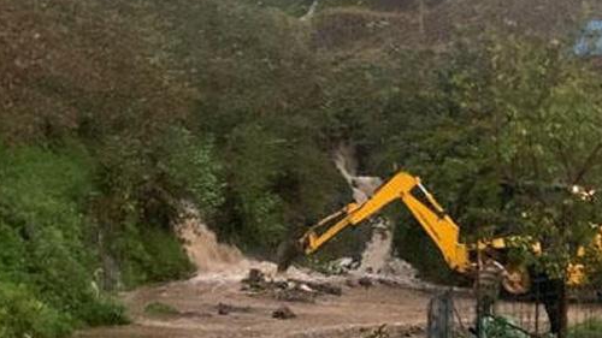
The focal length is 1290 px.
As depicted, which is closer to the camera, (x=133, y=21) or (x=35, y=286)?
(x=35, y=286)

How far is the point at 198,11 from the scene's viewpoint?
33774 mm

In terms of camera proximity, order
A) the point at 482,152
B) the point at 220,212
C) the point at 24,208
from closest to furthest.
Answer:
the point at 482,152, the point at 24,208, the point at 220,212

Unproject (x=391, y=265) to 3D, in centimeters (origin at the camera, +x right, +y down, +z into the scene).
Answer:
(249, 265, 3540)

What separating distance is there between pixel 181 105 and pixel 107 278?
5.03m

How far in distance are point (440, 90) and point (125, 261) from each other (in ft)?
36.4

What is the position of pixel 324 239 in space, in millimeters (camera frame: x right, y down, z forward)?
(514, 1558, 28227)

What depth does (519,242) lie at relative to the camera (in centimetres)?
1628

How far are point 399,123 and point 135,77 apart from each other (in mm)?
10426

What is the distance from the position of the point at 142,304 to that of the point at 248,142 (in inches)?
393

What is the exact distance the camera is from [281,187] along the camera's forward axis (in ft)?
115

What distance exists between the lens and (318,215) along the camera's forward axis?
3508cm

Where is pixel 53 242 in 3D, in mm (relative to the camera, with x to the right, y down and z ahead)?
(-4041, 1199, 20913)

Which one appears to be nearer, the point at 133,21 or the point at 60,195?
the point at 60,195

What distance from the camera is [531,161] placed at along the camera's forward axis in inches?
651

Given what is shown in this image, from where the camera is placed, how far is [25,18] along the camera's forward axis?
24.6m

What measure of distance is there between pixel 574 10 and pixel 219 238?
18.6 m

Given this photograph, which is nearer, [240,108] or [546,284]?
[546,284]

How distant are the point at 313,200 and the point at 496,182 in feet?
56.7

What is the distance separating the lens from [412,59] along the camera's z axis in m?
36.0

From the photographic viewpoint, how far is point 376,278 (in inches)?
1304

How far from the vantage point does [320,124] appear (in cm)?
3602

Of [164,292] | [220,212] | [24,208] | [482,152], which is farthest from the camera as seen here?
[220,212]
